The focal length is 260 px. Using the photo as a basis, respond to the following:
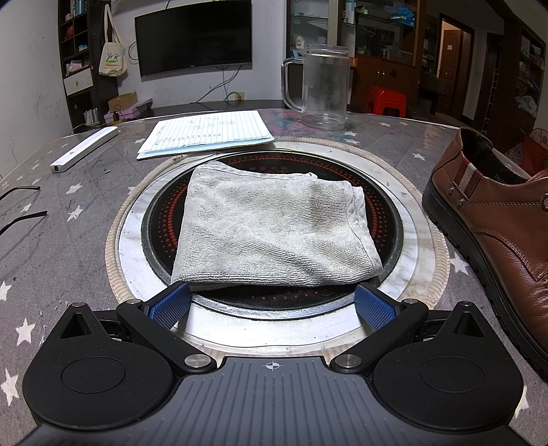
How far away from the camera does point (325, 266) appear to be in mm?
159

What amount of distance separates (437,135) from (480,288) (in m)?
0.416

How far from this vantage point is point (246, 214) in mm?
203

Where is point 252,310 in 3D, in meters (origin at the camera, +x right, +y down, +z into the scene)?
(-0.012, 0.050, 0.145)

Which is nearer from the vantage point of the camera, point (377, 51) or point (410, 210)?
point (410, 210)

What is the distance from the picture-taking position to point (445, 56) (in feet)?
9.745

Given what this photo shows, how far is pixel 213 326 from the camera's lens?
0.135m

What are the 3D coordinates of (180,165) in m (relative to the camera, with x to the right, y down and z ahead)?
(-0.112, -0.073, 0.293)

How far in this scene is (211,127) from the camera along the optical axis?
38.4 cm

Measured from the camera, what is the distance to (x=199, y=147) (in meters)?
0.324

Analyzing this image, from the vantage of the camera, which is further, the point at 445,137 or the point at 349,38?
the point at 349,38

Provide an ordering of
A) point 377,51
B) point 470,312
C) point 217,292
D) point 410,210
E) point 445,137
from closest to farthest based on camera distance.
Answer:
point 470,312 → point 217,292 → point 410,210 → point 445,137 → point 377,51

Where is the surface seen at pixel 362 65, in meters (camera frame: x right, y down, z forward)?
(0.805, -1.432, 1.861)

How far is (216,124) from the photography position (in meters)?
0.395

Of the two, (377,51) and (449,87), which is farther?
(449,87)

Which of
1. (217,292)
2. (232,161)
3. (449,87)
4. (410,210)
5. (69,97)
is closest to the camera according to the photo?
(217,292)

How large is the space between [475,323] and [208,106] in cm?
228.8

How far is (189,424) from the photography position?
0.129ft

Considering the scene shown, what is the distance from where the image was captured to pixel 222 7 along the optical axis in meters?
1.531

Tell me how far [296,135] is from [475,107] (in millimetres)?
4852

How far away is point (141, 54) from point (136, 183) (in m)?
2.323

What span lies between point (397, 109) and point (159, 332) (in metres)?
2.387

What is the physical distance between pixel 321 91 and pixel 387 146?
13.4 centimetres
